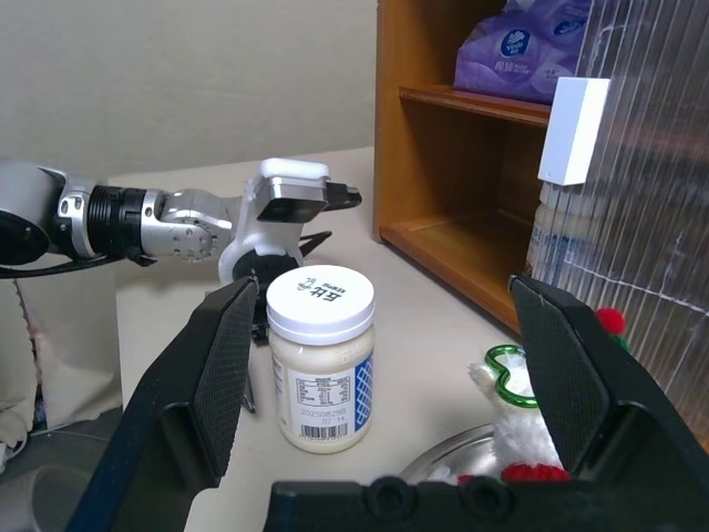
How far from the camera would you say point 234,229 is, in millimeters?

341 mm

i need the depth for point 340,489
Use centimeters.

6.1 cm

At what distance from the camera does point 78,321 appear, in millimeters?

941 mm

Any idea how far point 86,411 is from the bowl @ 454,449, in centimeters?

105.4 cm

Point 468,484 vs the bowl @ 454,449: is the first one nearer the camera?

yes

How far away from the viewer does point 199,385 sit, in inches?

2.8 in

